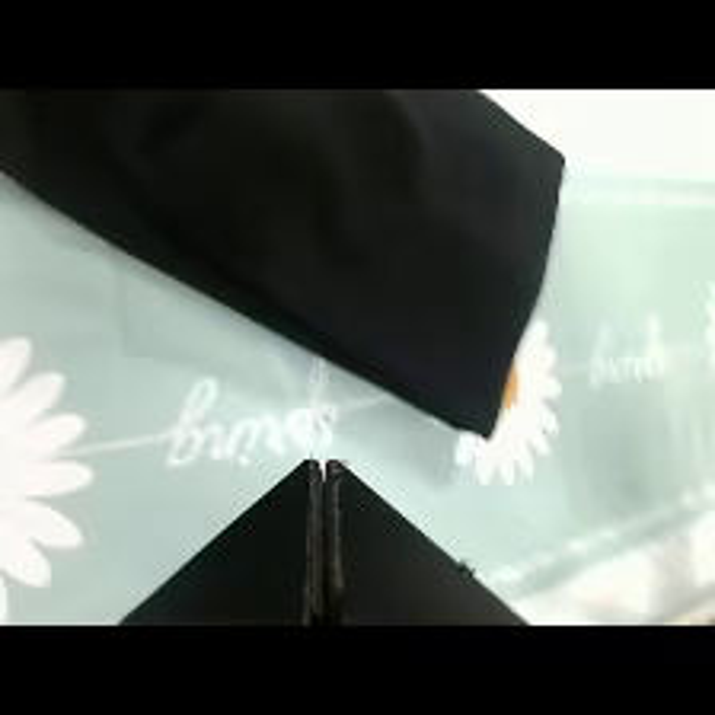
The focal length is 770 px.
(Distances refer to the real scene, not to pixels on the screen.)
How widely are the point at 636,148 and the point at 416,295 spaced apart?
281 millimetres

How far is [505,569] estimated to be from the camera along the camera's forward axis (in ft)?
1.475

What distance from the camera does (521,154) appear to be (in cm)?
47.7

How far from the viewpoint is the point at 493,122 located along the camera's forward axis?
1.527ft

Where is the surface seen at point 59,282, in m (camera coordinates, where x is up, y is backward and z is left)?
(0.036, -0.312, 0.112)

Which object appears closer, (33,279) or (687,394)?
(33,279)

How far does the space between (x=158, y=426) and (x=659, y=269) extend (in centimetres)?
42.5

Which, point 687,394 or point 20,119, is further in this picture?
point 687,394

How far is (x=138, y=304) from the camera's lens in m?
0.331

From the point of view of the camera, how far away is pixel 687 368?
595mm

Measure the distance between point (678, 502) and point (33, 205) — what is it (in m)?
0.485

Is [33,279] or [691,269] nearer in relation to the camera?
[33,279]

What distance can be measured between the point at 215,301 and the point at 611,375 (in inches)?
12.09

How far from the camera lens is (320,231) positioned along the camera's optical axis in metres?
0.383

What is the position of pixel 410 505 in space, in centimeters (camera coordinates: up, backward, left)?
(-7.3, -41.0, -4.1)

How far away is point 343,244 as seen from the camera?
390 mm

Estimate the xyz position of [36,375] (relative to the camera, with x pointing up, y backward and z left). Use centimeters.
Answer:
(-0.2, -30.2, 11.7)

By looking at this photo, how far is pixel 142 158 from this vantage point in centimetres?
33.5

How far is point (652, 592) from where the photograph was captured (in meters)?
0.537

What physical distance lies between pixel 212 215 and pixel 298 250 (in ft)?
0.153

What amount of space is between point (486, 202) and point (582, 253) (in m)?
0.113
